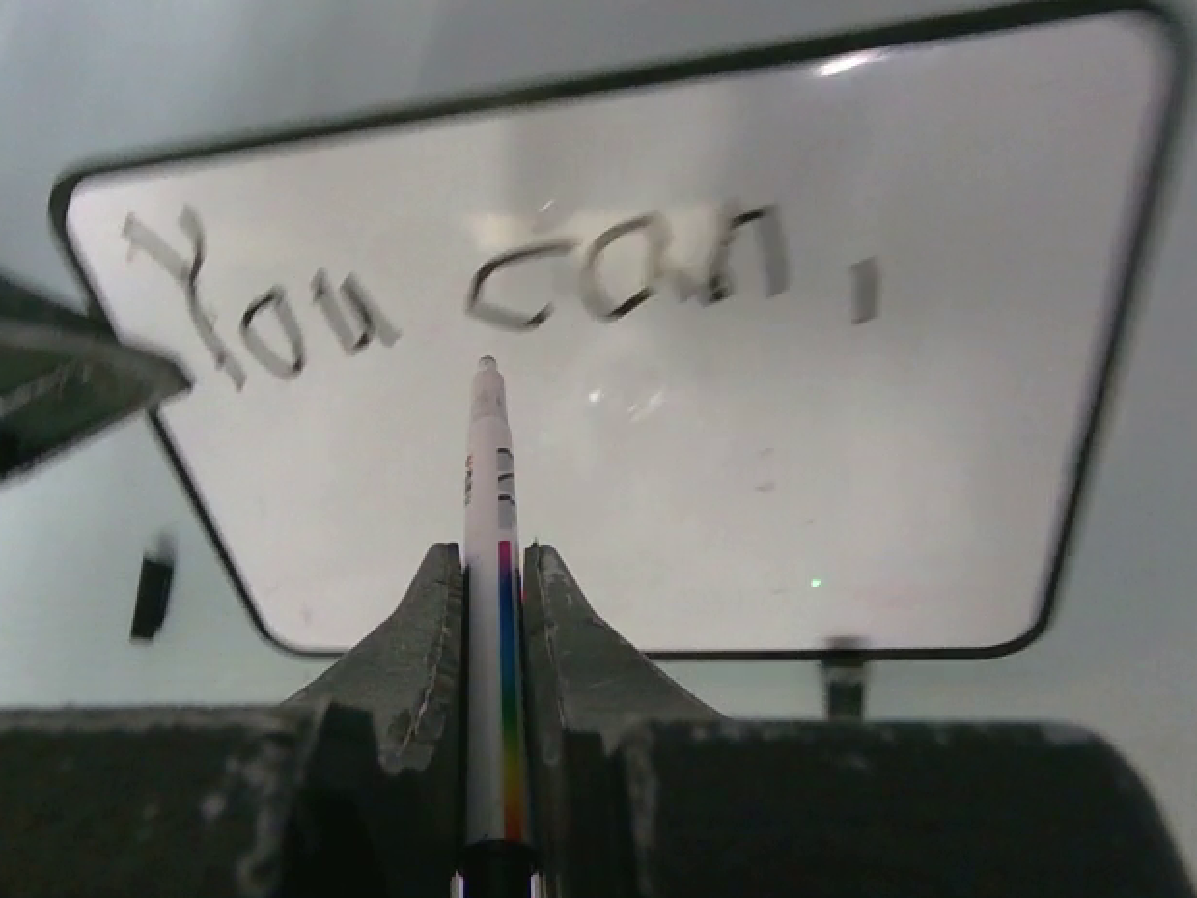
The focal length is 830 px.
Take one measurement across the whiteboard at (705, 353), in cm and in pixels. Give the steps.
True size ≈ 26.8 cm
Edges: (196, 383), (1119, 330)
Size in the image = √((1119 - 196)² + (383 - 330)²) = 925 px
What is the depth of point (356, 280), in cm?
24.3
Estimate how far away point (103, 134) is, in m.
0.488
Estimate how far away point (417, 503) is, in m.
0.289
